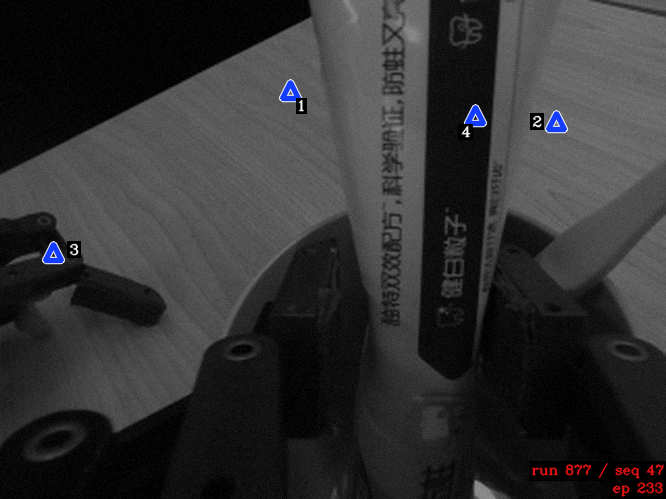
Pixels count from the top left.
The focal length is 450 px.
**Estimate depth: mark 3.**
22.1 cm from the camera.

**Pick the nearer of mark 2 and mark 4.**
Should be mark 4.

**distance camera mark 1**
36.4 cm or so.

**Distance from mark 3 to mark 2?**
Somewhere around 28.7 cm.

